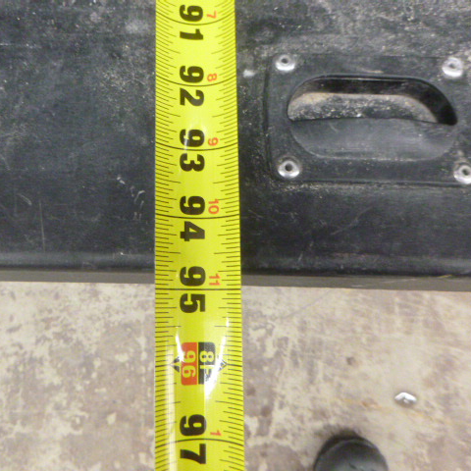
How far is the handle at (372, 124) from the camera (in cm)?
18.6
